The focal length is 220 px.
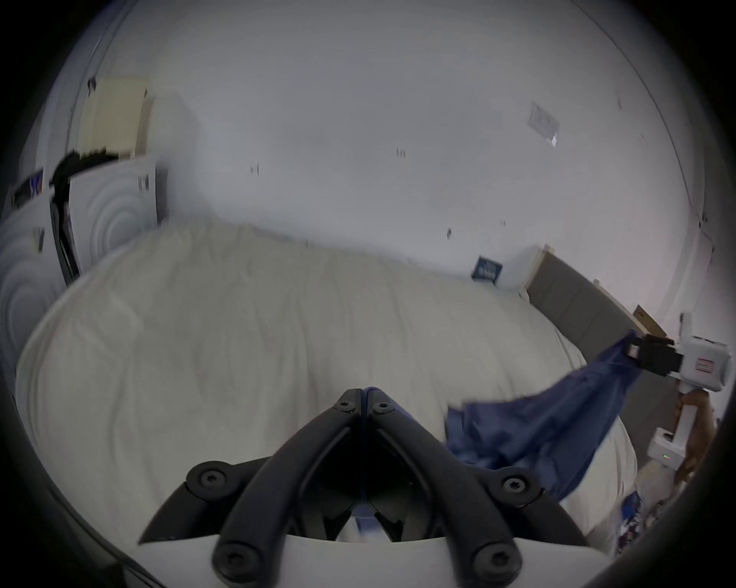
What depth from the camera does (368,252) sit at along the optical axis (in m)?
1.046

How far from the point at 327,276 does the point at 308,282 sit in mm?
80

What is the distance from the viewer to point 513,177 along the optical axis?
83.5 centimetres

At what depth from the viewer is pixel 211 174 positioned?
80.6cm

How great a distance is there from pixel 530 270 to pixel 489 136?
778 mm

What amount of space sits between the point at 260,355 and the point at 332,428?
14.32 inches

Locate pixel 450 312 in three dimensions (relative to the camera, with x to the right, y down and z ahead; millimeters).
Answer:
(276, 60, 696)

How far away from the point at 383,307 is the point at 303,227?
2.023 feet

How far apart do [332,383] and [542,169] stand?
53.54 inches

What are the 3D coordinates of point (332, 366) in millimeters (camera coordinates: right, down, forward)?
(-69, 138, 405)

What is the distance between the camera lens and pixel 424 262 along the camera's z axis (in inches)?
42.61

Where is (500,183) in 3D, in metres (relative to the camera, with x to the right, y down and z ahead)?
(0.651, -0.552, 0.859)

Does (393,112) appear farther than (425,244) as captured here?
No

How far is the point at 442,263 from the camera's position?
1087 mm

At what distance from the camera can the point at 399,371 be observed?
17.24 inches

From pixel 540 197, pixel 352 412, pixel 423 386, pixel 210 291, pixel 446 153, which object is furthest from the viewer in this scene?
pixel 540 197

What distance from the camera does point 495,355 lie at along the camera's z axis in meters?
0.556

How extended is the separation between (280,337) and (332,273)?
13.32 inches

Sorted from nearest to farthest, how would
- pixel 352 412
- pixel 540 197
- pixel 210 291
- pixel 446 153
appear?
1. pixel 352 412
2. pixel 210 291
3. pixel 446 153
4. pixel 540 197

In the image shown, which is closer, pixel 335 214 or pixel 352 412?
pixel 352 412

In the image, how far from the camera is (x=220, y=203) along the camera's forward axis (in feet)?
2.919

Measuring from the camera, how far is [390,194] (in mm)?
910

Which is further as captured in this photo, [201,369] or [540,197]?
[540,197]
